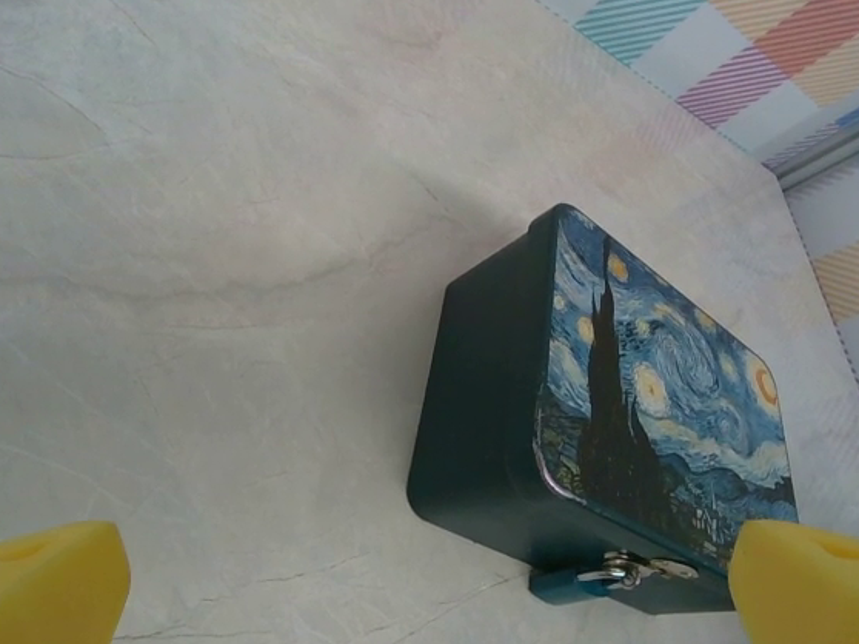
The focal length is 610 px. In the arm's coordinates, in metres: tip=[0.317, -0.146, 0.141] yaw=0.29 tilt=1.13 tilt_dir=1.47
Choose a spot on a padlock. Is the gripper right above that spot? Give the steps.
Padlock: at (628, 572)
Where the gripper would land: (165, 618)
Gap right in the image ≈ 0.162 m
Gap up in the image ≈ 0.021 m
Image right, in the arm's axes = (cos(yaw), sin(yaw)) = (cos(0.29), sin(0.29)) = (0.958, 0.286)
Image up, in the arm's axes = (-sin(yaw), cos(yaw)) = (-0.286, 0.958)
Move = gap right × image right + gap up × image up = 0.162 × (0.958, 0.286) + 0.021 × (-0.286, 0.958) = (0.149, 0.066) m
Target = tip + move = (0.317, -0.146) + (0.149, 0.066) = (0.466, -0.080) m
Length of the move = √(0.149² + 0.066²) = 0.163 m
Lined up (within 0.02 m)? 0.163 ≥ 0.02, so no
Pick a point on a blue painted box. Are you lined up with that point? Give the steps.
Blue painted box: at (618, 387)
Where the gripper would land: (165, 618)
Gap right in the image ≈ 0.127 m
Gap up in the image ≈ 0.079 m
Image right, in the arm's axes = (cos(yaw), sin(yaw)) = (cos(0.29), sin(0.29)) = (0.958, 0.286)
Image up, in the arm's axes = (-sin(yaw), cos(yaw)) = (-0.286, 0.958)
Move = gap right × image right + gap up × image up = 0.127 × (0.958, 0.286) + 0.079 × (-0.286, 0.958) = (0.099, 0.112) m
Target = tip + move = (0.317, -0.146) + (0.099, 0.112) = (0.416, -0.034) m
Length of the move = √(0.099² + 0.112²) = 0.149 m
Lined up (within 0.02 m)? 0.149 ≥ 0.02, so no
